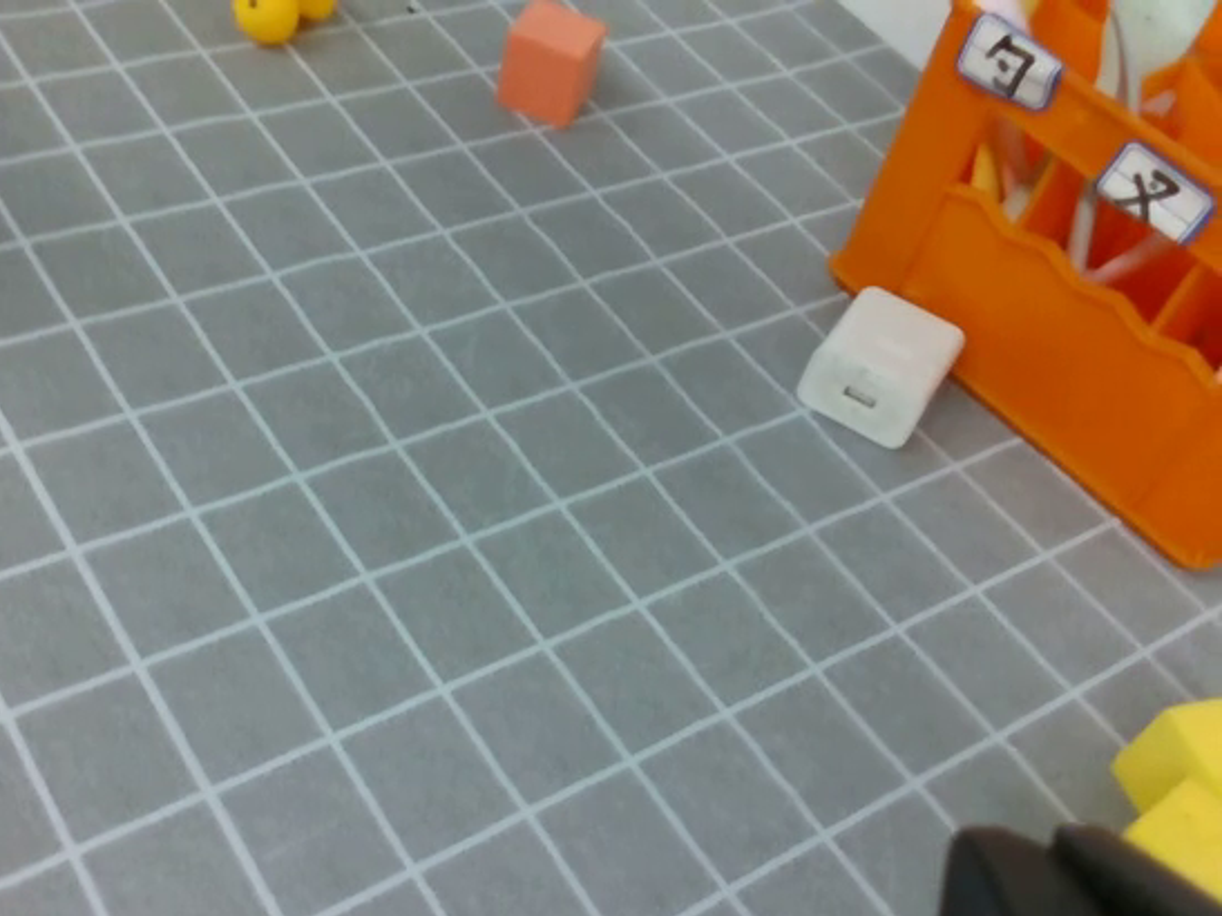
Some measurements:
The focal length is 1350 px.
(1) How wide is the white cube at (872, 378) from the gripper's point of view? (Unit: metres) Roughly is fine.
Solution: 0.05m
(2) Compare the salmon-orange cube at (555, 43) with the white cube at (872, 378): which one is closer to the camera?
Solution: the white cube
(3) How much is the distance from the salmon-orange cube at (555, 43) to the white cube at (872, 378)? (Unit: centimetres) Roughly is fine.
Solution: 22cm
